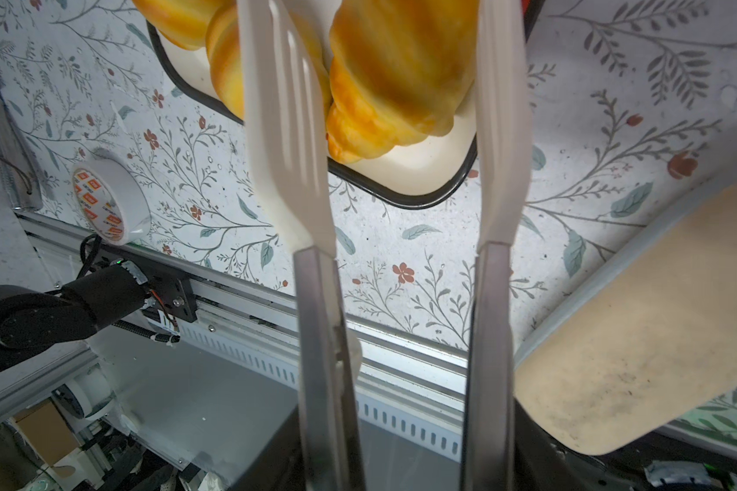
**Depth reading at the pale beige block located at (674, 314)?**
about 137 millimetres

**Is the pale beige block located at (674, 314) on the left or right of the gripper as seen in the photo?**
right

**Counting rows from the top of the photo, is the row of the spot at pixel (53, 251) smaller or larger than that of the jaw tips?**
smaller

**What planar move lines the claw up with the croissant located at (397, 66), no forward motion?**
left by 7 millimetres, up by 91 millimetres

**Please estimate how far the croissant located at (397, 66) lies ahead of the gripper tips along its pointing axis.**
about 88 millimetres

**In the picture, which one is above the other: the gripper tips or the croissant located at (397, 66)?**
the croissant located at (397, 66)

